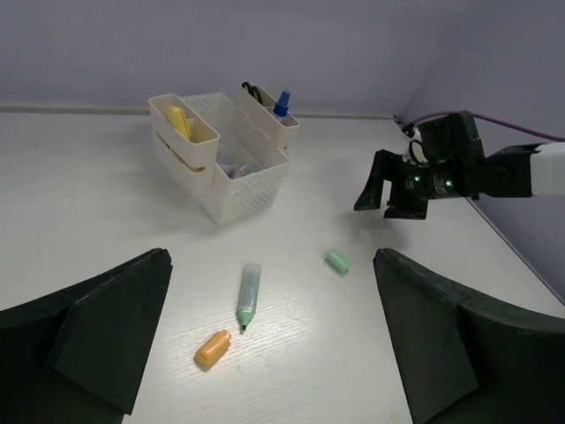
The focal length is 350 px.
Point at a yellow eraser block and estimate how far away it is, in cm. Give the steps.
Location: (216, 346)
Endpoints: (199, 364), (229, 334)
Size in the image = √((229 - 199)² + (364 - 334)²) = 42 px
Physical size ≈ 4.7 cm
Depth = focal length × physical size / size in the image = 350 × 4.7 / 42 = 39.2 cm
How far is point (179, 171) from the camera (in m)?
0.49
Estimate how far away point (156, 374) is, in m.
0.38
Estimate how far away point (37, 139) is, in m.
0.54
